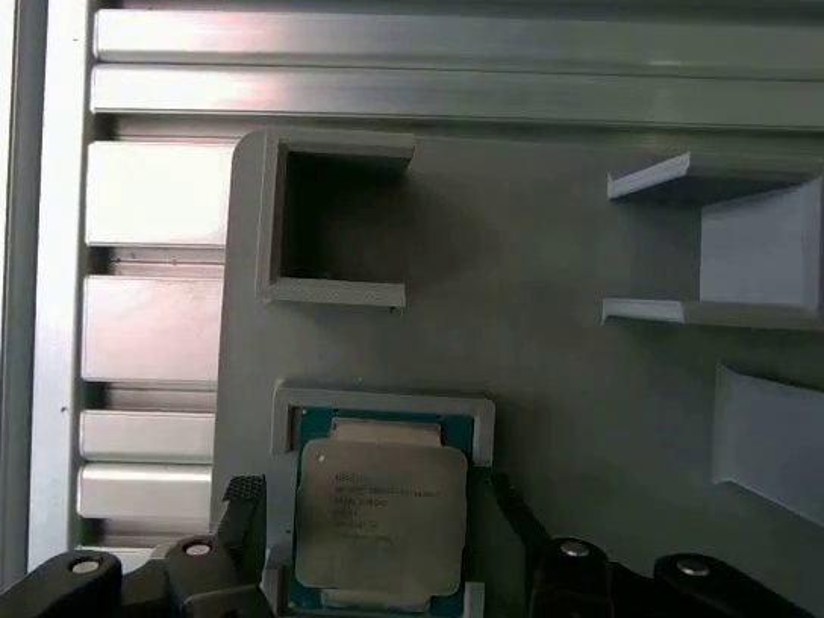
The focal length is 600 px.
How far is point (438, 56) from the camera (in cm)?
18.0
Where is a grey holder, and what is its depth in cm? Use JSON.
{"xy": [761, 208], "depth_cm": 14.7}
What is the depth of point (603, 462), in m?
0.169
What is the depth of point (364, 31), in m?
0.180
